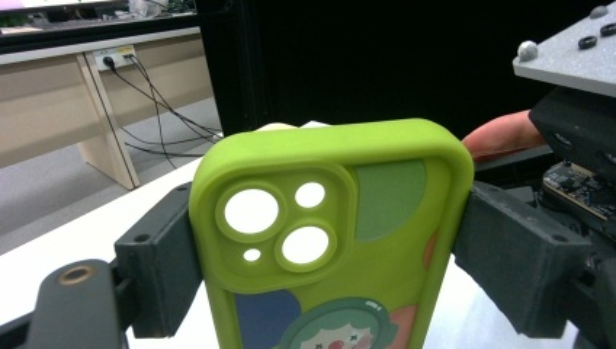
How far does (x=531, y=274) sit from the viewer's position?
68 millimetres

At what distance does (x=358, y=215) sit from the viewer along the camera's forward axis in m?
0.085

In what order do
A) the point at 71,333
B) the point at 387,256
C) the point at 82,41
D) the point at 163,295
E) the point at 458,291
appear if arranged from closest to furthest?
1. the point at 71,333
2. the point at 163,295
3. the point at 387,256
4. the point at 458,291
5. the point at 82,41

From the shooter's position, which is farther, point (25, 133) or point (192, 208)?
point (25, 133)

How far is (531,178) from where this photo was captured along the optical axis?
139 mm

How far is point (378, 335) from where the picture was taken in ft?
0.370

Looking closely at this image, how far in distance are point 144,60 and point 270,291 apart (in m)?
1.654

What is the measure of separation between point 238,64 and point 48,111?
2.550 ft

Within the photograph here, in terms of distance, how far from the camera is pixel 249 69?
1.322 meters

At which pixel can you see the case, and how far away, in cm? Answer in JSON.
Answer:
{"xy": [330, 240], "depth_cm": 8.5}

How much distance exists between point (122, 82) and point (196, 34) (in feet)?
1.492

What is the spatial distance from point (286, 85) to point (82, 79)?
84.7 cm

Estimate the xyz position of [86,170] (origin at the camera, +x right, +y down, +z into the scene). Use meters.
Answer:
(-1.264, -0.019, 1.797)

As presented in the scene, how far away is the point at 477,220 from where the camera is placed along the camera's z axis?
0.086 m

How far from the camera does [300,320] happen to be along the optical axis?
97 millimetres

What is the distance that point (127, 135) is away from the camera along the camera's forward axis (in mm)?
2044

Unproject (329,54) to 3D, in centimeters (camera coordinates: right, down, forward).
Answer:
(8.4, -43.6, 114.6)

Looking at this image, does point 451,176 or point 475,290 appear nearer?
point 451,176
